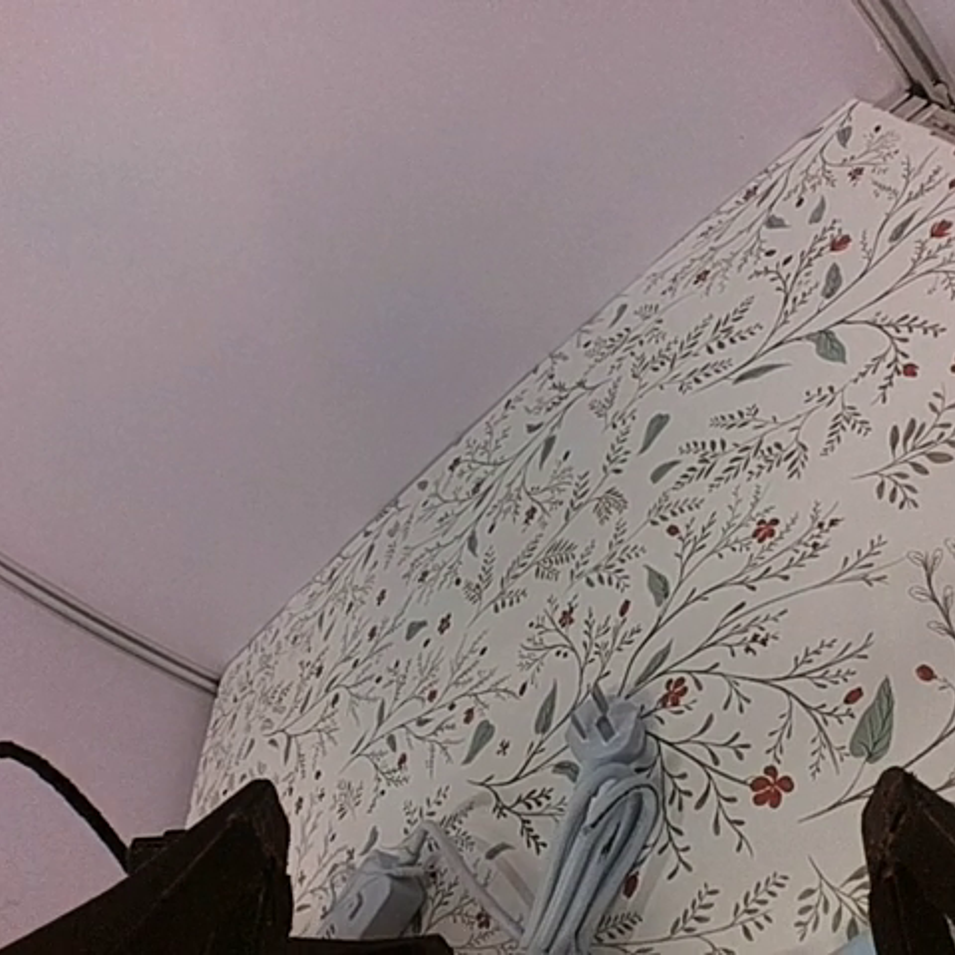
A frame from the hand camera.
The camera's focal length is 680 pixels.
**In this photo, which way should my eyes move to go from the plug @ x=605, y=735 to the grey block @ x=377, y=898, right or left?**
left

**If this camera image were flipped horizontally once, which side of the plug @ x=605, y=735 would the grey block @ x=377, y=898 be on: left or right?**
right

